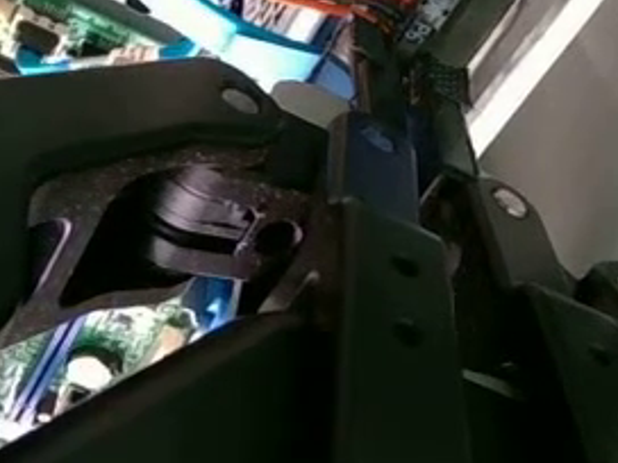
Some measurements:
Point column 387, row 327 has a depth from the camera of 0.084 m.
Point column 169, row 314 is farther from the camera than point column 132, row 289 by 0.284 m.
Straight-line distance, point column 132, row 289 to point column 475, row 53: 0.083 m.
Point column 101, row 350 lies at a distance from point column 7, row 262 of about 0.342 m.
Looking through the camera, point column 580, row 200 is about 0.236 m away.
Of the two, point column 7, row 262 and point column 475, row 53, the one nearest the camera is point column 7, row 262.
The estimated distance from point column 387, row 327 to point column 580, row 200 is 0.166 m.
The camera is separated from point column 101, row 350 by 0.406 m.
